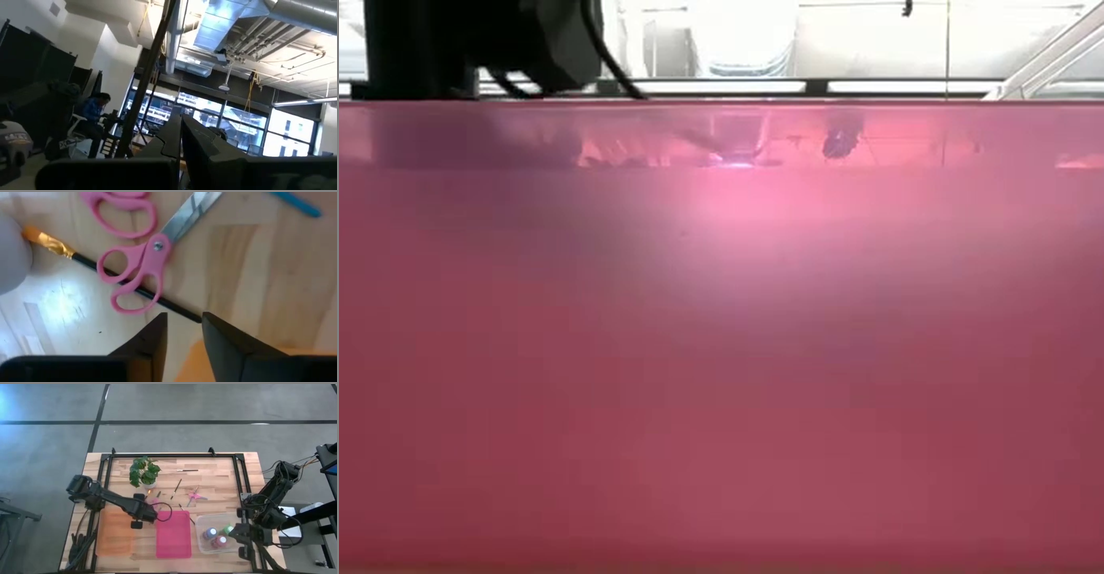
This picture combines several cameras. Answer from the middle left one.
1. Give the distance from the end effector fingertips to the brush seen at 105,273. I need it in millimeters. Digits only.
82
